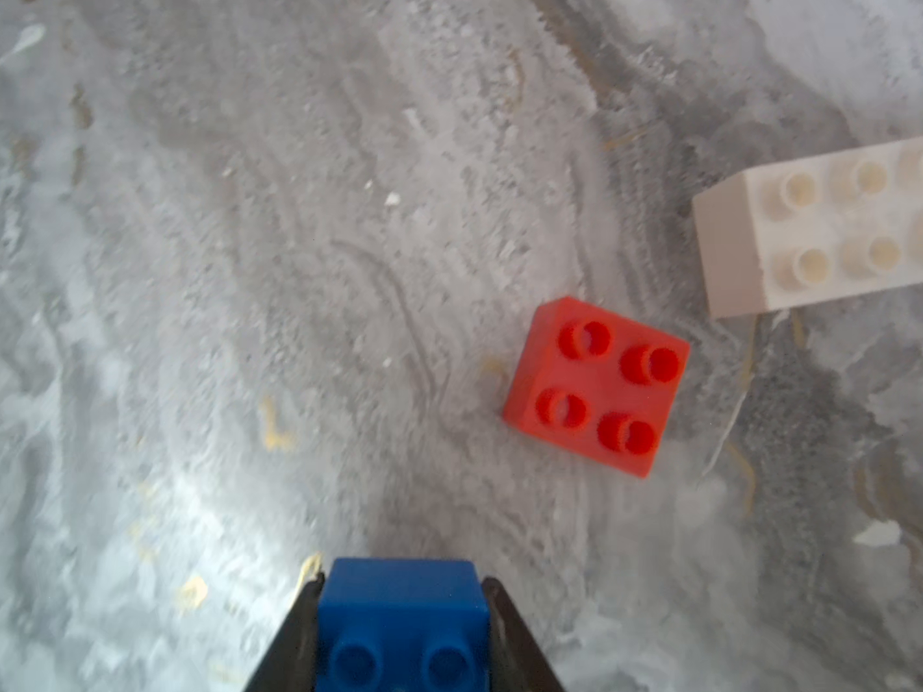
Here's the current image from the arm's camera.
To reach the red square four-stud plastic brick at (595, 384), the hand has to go right.
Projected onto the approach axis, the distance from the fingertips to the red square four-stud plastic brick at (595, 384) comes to 2.5 centimetres.
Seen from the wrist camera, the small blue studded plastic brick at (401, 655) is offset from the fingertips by 0.1 centimetres left.
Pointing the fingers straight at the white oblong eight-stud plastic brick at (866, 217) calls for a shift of 10.3 centimetres right and 7.1 centimetres up.
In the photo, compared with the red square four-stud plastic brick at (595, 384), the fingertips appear lower.
